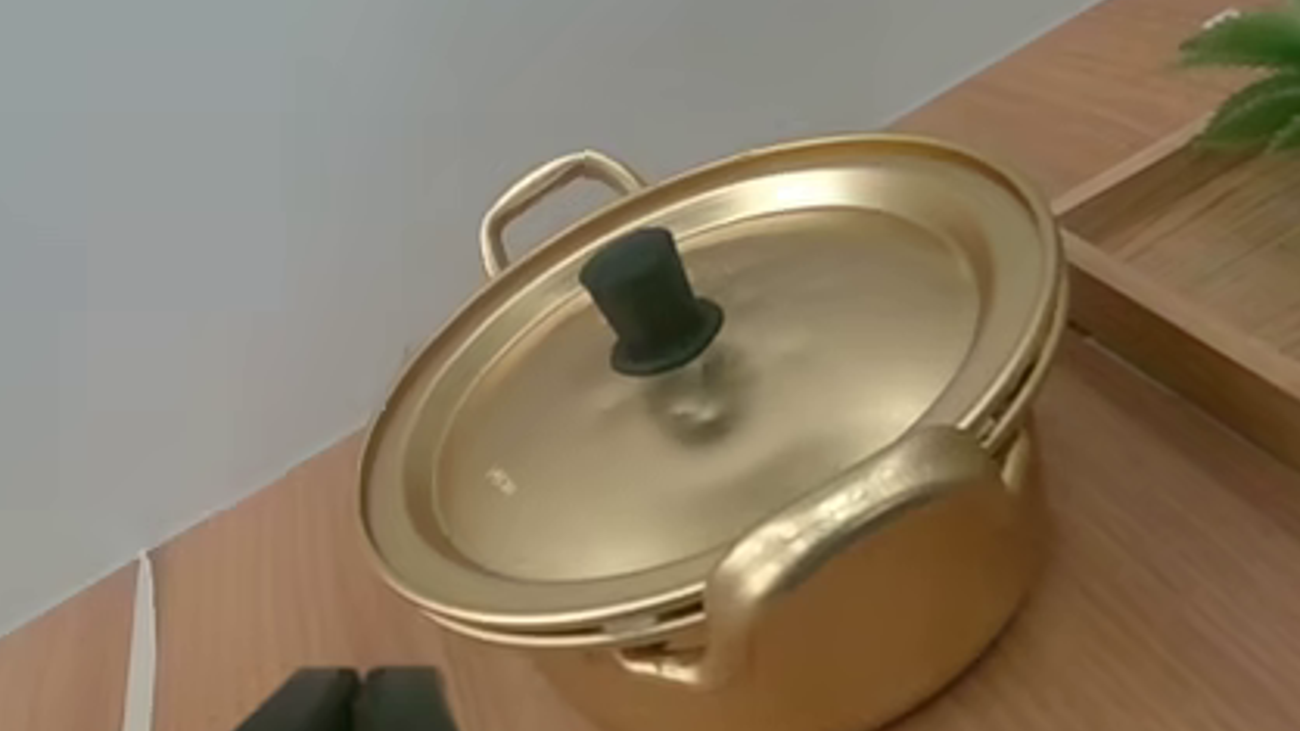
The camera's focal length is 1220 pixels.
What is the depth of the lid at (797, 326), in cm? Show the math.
Physical size ≈ 16.4 cm
Edge pixels: (374, 548), (1041, 199)
Size in the image = √((1041 - 374)² + (548 - 199)²) = 753 px
Depth = focal length × physical size / size in the image = 1220 × 16.4 / 753 = 26.6 cm
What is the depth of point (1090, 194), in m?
0.339
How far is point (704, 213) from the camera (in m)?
0.330
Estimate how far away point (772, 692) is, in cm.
24.1
